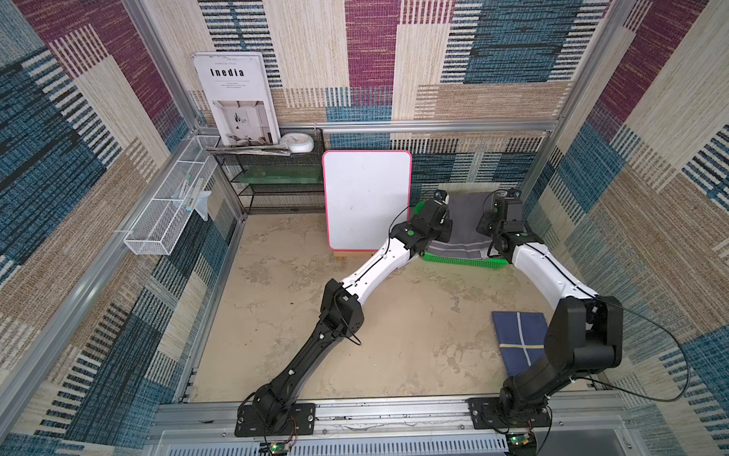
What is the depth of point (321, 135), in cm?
95.4
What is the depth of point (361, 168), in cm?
90.5
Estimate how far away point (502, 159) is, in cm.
109.1
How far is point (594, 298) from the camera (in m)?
0.478
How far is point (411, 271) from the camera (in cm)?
104.9
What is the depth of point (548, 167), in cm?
105.4
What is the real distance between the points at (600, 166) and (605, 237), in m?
0.200
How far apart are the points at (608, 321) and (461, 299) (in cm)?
51.6
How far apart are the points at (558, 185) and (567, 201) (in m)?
0.072
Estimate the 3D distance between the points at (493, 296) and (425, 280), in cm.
22.7
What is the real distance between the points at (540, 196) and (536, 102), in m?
0.353
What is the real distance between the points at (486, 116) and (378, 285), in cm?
69.0
